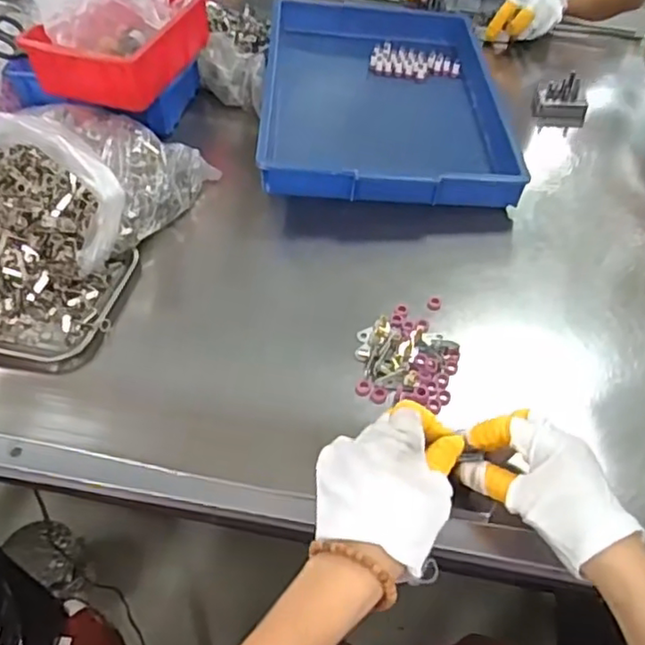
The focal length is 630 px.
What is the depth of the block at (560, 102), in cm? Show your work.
Edge pixels: (531, 105), (588, 104)
True size ≈ 7.6 cm
Size in the image = √((588 - 531)² + (105 - 104)²) = 57 px
Depth = focal length × true size / size in the image = 630 × 7.6 / 57 = 84.0 cm
